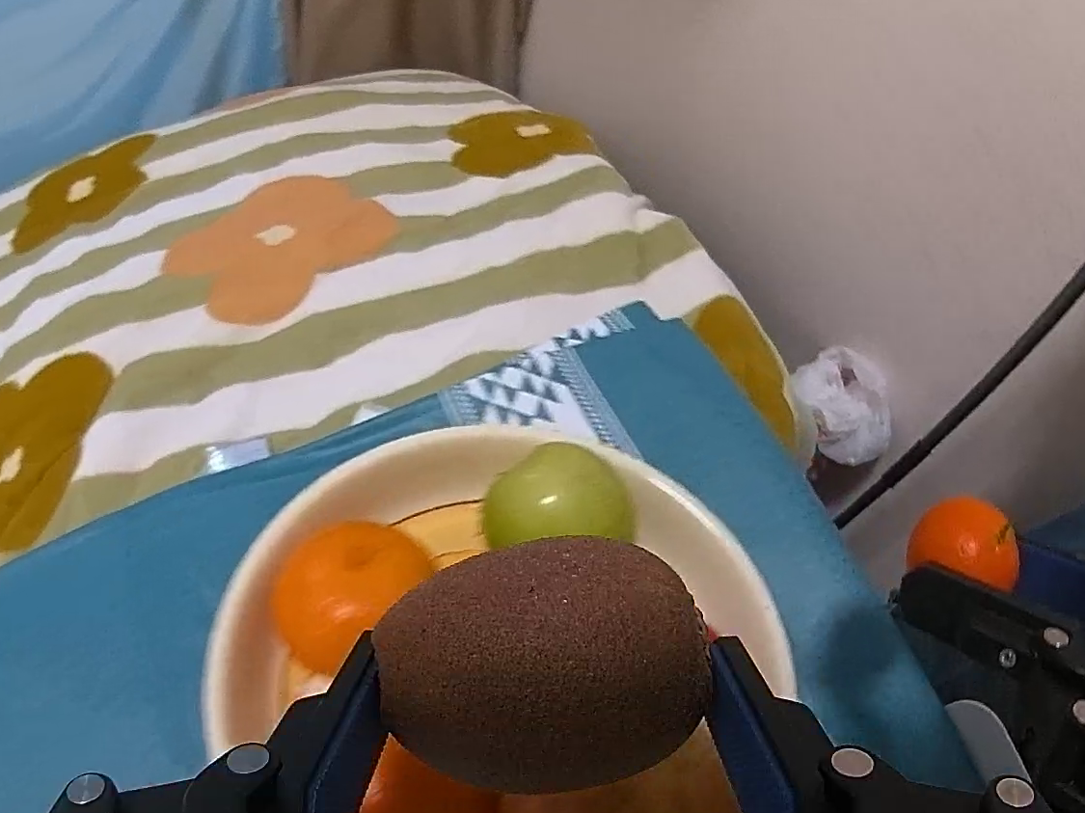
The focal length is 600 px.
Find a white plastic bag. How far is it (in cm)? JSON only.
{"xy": [844, 404], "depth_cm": 70.8}
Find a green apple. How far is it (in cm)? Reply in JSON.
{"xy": [556, 495], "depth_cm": 19.2}
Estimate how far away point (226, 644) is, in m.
0.167
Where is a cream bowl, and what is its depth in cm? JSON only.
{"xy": [236, 616], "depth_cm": 17.3}
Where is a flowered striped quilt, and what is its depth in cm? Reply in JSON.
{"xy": [268, 238], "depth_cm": 59.4}
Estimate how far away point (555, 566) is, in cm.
10.2
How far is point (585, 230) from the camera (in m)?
0.638
